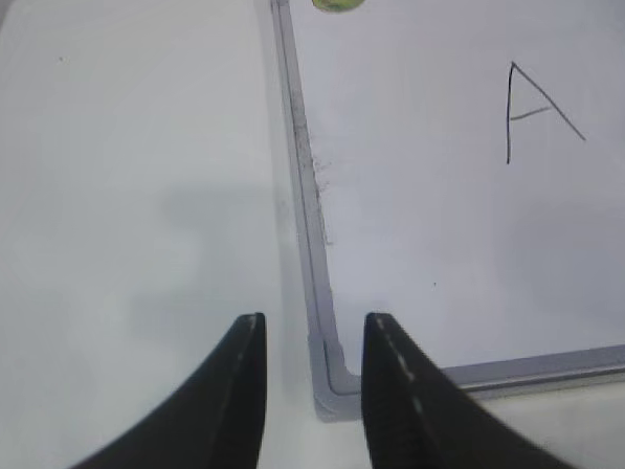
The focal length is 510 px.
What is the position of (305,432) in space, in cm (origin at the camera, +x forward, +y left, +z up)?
(29.1, 0.4, -11.0)

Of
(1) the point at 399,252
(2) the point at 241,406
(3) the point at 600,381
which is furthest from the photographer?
(1) the point at 399,252

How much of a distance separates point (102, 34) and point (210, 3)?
12.3cm

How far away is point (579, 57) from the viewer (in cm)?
44.9

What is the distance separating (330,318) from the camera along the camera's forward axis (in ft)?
1.07

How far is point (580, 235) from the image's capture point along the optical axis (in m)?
0.34

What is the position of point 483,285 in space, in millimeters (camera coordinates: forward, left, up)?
(330, -108, -32)

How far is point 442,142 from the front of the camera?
0.41 meters

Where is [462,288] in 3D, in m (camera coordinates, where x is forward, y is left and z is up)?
(0.330, -0.095, -0.034)

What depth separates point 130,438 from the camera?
72mm

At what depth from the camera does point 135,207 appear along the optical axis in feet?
1.32

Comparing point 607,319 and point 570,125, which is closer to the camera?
point 607,319

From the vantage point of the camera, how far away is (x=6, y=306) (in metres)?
0.36

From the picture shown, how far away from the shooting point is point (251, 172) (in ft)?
1.35

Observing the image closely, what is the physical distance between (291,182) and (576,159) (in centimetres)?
21.1

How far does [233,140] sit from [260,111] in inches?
1.57

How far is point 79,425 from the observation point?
0.30 m

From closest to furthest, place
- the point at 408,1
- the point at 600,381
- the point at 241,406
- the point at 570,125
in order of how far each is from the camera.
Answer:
the point at 241,406, the point at 600,381, the point at 570,125, the point at 408,1

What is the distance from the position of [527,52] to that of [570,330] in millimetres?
269

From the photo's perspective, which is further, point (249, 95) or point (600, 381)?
point (249, 95)

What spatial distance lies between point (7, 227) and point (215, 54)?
249 mm

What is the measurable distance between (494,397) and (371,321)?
0.21 m
